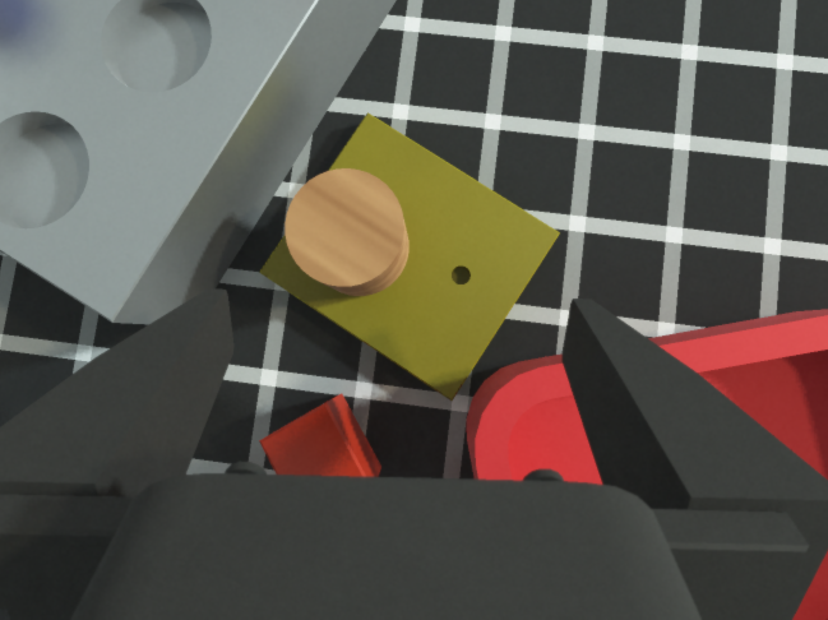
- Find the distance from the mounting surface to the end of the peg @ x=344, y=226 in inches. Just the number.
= 1.4
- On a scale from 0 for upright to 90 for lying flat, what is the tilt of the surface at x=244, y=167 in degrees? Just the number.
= 0
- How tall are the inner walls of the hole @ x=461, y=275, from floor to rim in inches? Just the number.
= 0.2
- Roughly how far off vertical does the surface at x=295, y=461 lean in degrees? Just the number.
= 90
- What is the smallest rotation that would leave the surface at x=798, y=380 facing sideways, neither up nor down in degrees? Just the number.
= 90
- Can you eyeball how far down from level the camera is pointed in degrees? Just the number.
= 87
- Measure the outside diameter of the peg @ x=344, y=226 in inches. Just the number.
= 1.3
